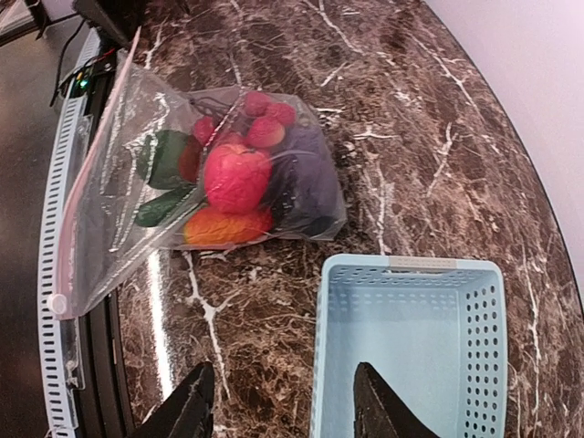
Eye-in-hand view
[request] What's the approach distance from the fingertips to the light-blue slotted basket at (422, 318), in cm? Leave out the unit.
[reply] 19.7
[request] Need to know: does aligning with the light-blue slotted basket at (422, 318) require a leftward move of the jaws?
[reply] No
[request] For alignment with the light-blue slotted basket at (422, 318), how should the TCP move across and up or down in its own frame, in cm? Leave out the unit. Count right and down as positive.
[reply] [17.0, 17.1]
